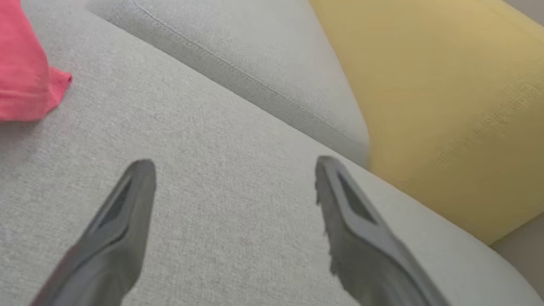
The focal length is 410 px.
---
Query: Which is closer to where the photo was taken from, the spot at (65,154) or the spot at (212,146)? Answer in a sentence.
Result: For the spot at (65,154) versus the spot at (212,146), closer to the camera is the spot at (65,154).
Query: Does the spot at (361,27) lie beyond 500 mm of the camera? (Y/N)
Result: Y
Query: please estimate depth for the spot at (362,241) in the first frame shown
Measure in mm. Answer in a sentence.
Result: From the lens, the spot at (362,241) in the first frame shown is about 80 mm away.
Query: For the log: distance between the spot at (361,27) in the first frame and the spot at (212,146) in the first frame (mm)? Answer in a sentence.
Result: Measured point to point, the spot at (361,27) in the first frame and the spot at (212,146) in the first frame are 899 mm apart.
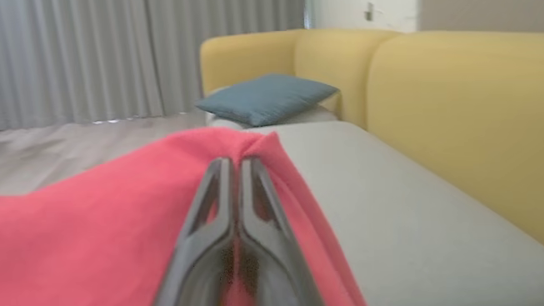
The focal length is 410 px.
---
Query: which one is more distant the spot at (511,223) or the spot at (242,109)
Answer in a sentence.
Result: Looking at the spot at (511,223) and the spot at (242,109), the one further back is the spot at (242,109).
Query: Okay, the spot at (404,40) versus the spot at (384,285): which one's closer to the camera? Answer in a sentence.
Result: Of the spot at (404,40) and the spot at (384,285), the lower depth value goes to the spot at (384,285).
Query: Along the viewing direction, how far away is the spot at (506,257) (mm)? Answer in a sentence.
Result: From the lens, the spot at (506,257) is about 719 mm away.
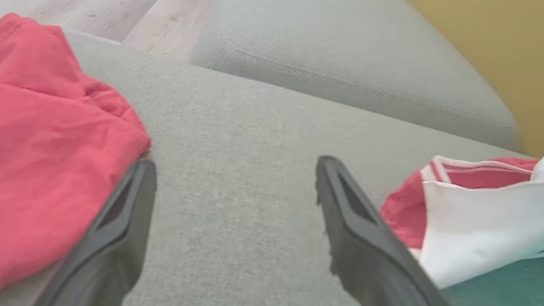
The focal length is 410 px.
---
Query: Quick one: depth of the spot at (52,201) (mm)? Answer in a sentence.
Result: The estimated depth of the spot at (52,201) from the camera is 205 mm.
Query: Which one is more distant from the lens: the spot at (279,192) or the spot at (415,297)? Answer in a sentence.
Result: Of the spot at (279,192) and the spot at (415,297), the more remote from the camera is the spot at (279,192).
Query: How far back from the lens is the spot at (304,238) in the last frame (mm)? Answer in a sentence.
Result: The estimated depth of the spot at (304,238) in the last frame from the camera is 266 mm.
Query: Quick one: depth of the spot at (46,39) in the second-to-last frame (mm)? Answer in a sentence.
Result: The spot at (46,39) in the second-to-last frame lies at roughly 3317 mm from the camera.
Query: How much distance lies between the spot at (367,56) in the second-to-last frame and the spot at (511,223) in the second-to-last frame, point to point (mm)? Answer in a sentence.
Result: The real-world distance between the spot at (367,56) in the second-to-last frame and the spot at (511,223) in the second-to-last frame is approximately 924 mm.
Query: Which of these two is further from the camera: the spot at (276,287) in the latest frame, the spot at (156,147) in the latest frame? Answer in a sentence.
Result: From the camera's viewpoint, the farther of the spot at (276,287) in the latest frame and the spot at (156,147) in the latest frame is the spot at (156,147) in the latest frame.
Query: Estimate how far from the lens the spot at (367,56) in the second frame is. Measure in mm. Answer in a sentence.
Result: The spot at (367,56) in the second frame appears at a camera distance of 1643 mm.
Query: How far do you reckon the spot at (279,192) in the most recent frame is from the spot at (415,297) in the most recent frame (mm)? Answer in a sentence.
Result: Taking depth into account, the spot at (279,192) in the most recent frame and the spot at (415,297) in the most recent frame are 225 mm apart.
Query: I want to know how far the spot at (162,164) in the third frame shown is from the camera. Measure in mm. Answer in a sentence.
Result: Along the camera's viewing axis, the spot at (162,164) in the third frame shown is 280 mm out.
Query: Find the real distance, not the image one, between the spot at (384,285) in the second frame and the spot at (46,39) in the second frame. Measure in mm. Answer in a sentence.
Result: As the crow flies, the spot at (384,285) in the second frame to the spot at (46,39) in the second frame is 3608 mm.
